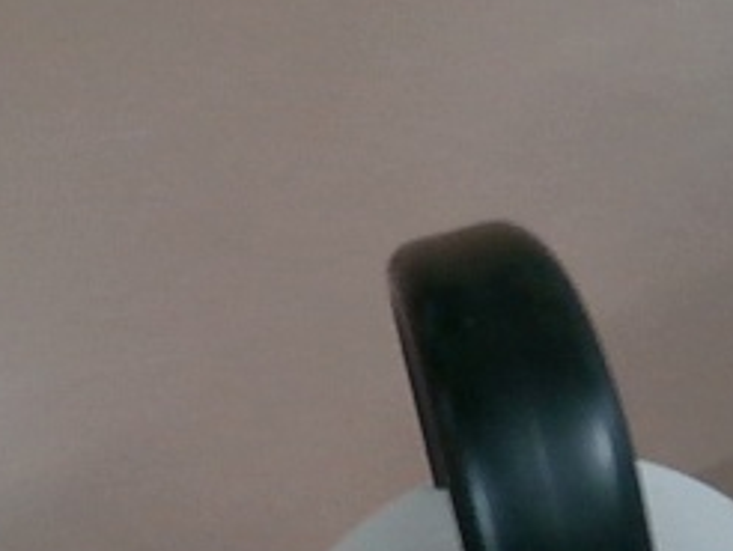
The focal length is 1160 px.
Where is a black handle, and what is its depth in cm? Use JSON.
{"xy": [528, 442], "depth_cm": 10.0}
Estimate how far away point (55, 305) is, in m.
0.380
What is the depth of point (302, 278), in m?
0.378
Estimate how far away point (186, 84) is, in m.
0.371
